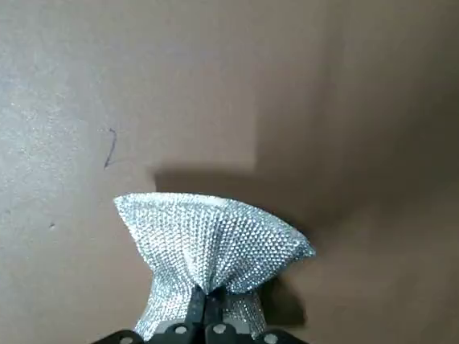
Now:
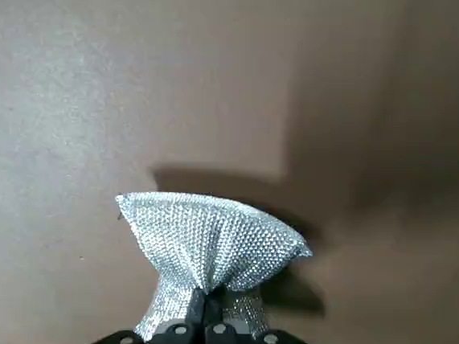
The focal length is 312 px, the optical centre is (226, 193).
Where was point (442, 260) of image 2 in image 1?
[453, 196]
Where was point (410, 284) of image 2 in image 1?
[420, 230]
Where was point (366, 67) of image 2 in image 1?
out of view
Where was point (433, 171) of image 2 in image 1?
[449, 86]
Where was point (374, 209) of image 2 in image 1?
[390, 135]
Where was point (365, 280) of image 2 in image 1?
[376, 228]
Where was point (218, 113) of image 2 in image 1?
[233, 18]
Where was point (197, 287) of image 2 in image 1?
moved
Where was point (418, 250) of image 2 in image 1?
[430, 185]
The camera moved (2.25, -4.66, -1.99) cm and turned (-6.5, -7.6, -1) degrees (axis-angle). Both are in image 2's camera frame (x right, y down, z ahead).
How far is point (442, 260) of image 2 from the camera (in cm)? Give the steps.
Same point in image 1: (453, 196)
Lens distortion: small
With the camera's turn undone = (453, 196) rotated by (6.5, 7.6, 1) degrees = (525, 164)
Parallax in y = 164 - 260 = -96 px
Pixels from centre = 164 - 193 = -29 px
Depth = (focal length * move down - pixels from centre * move ahead) / parallax = (312 * (-4.66) - (-29) * (-1.99)) / (-96) = (-1453.92 - 57.71) / (-96) = -1511.63 / (-96) = 15.7 cm
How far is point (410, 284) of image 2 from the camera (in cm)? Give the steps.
Same point in image 1: (420, 230)
Lens distortion: small
With the camera's turn undone = (420, 230) rotated by (6.5, 7.6, 1) degrees = (481, 200)
Parallax in y = 200 - 284 = -84 px
Pixels from centre = 200 - 193 = 7 px
Depth = (focal length * move down - pixels from centre * move ahead) / parallax = (312 * (-4.66) - 7 * (-1.99)) / (-84) = (-1453.92 - (-13.93)) / (-84) = -1439.99 / (-84) = 17.1 cm
